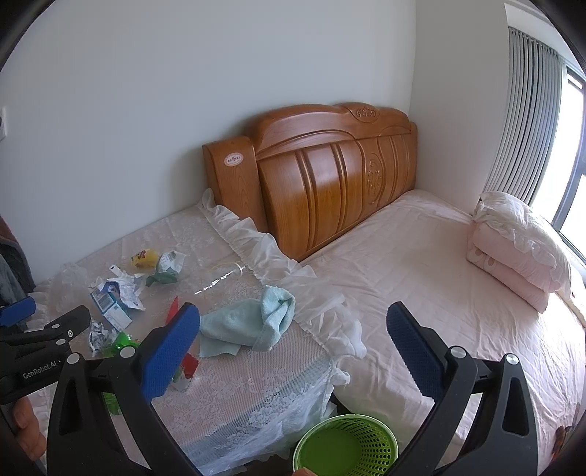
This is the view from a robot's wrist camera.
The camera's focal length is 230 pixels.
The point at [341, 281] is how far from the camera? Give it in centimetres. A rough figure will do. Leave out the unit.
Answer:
84
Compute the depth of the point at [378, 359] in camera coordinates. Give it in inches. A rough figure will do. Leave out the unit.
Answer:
23
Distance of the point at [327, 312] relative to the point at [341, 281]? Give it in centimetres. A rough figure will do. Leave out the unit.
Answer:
49
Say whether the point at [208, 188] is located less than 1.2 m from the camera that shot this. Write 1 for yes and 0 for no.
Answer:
1
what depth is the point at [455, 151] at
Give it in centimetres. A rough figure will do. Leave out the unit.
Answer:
121
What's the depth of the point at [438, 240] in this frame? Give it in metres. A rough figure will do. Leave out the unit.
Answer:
1.05
